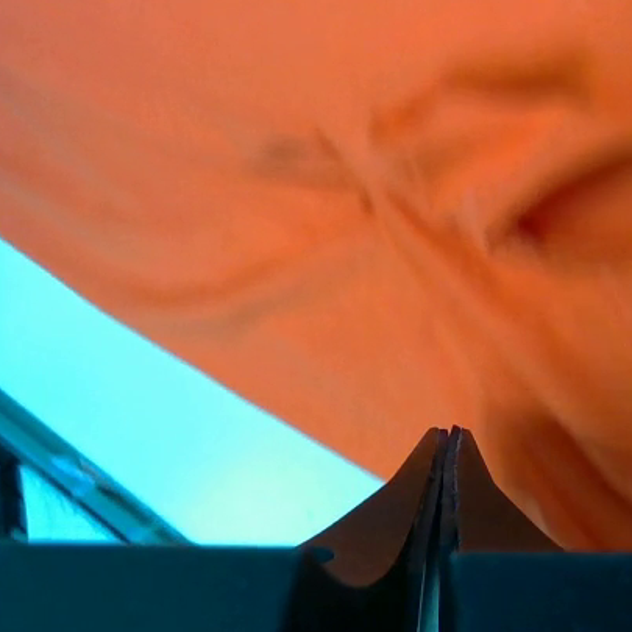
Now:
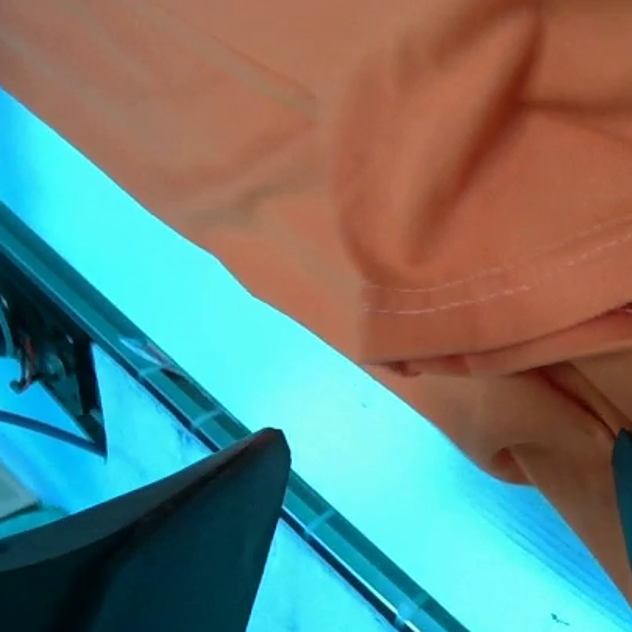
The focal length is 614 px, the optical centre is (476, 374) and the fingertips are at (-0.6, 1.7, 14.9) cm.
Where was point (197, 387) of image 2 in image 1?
[136, 504]
